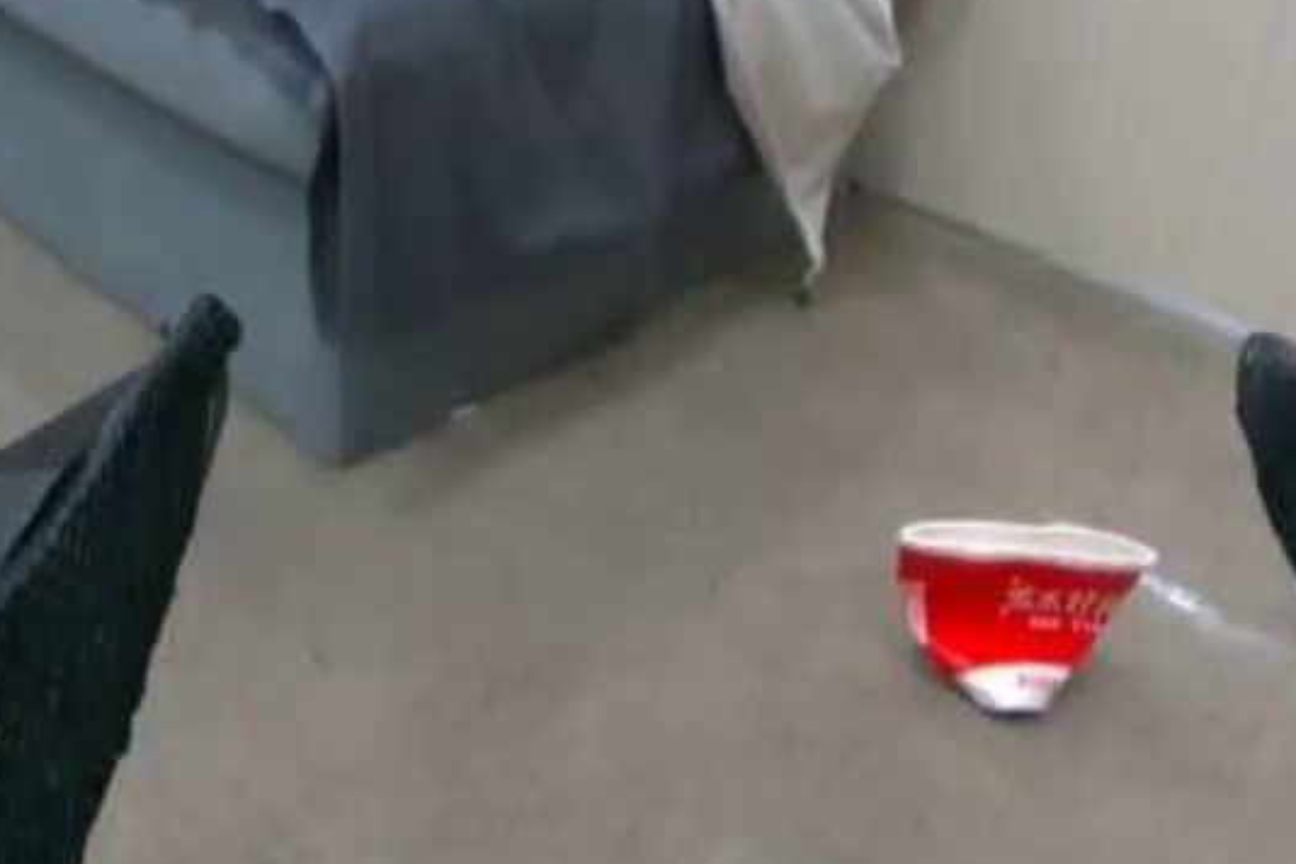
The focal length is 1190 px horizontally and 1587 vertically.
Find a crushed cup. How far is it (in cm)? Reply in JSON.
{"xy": [1020, 612], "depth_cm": 72.8}
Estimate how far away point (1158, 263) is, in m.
1.21
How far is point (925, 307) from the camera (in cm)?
118.0
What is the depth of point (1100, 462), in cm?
98.4
